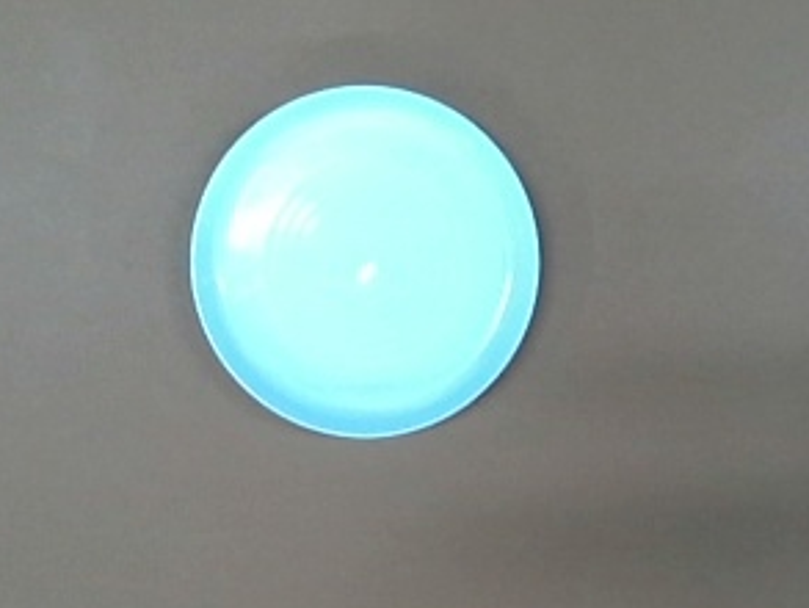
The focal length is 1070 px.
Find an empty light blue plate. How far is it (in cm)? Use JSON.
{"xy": [365, 258], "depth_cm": 58.0}
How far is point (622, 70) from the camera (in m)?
0.575
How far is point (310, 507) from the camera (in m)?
0.604
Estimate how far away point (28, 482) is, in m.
0.601
